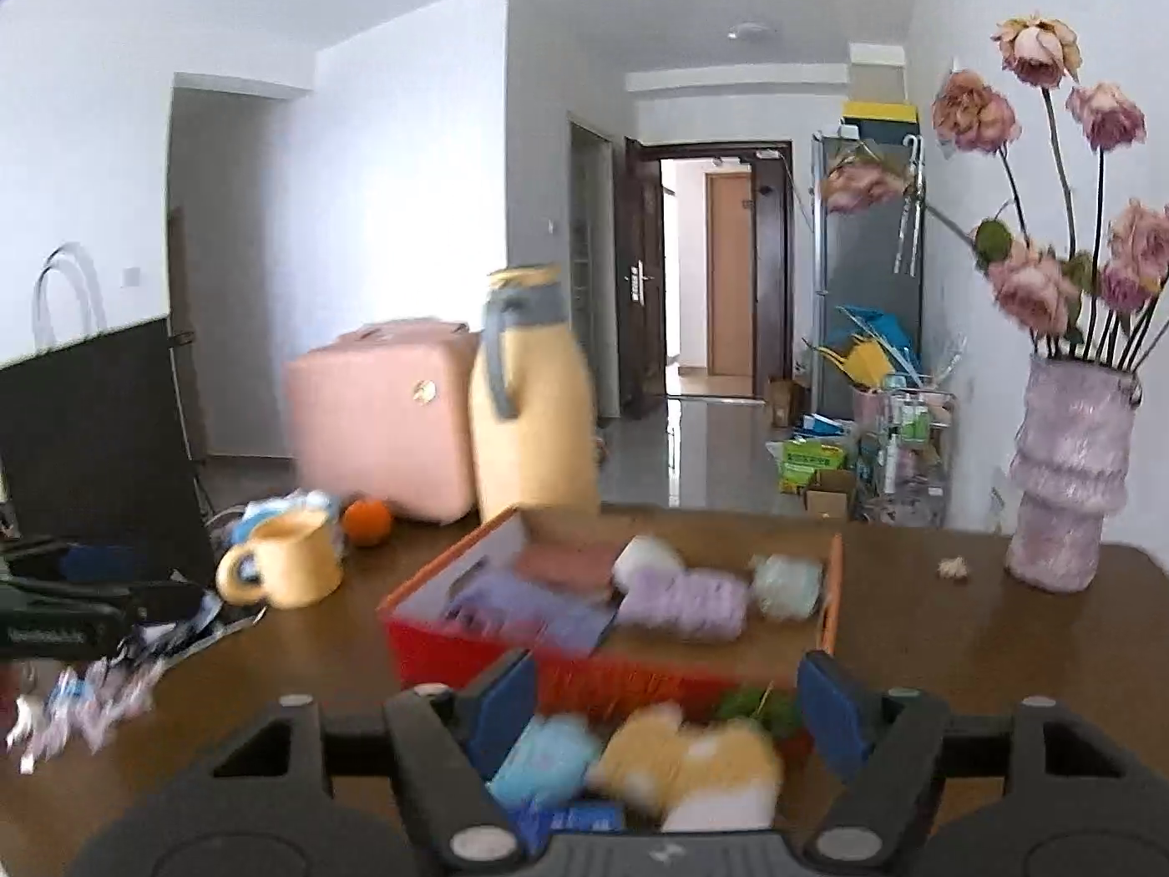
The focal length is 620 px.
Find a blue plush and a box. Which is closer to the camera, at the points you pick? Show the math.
Blue plush: pixel (544, 769), depth ≈ 33.8 cm
Box: pixel (832, 490), depth ≈ 233.3 cm
Comparison: 33.8 < 233.3
Closer: blue plush
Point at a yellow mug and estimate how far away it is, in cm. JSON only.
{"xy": [299, 566], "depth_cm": 56.7}
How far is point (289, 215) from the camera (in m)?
2.922
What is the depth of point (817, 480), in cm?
243.8
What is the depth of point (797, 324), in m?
4.598
